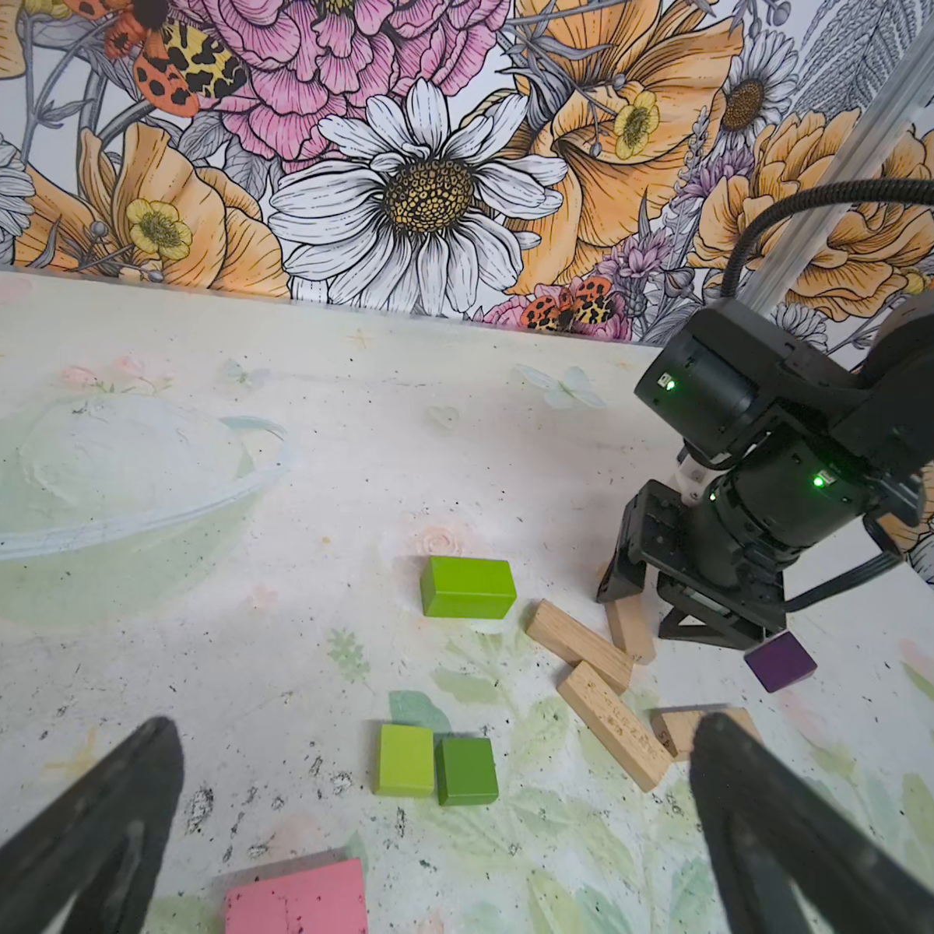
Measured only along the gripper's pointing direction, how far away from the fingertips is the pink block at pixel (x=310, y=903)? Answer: 63 millimetres.
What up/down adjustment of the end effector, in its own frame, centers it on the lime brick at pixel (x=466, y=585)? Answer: Down: 151 millimetres.
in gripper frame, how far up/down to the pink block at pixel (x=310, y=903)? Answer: Down: 185 millimetres.
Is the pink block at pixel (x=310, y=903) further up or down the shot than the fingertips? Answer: Down.
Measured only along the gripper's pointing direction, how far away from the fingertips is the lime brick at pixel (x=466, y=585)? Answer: 221 millimetres.
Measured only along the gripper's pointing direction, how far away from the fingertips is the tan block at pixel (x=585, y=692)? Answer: 181 millimetres.
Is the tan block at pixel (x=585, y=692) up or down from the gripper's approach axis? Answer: Down.
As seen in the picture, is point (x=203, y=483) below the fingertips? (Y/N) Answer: N.
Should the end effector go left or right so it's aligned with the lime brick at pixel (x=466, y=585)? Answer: Right.
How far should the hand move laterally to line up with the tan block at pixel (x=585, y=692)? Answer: Right: 100 millimetres.
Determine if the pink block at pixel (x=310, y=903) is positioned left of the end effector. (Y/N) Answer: Y.
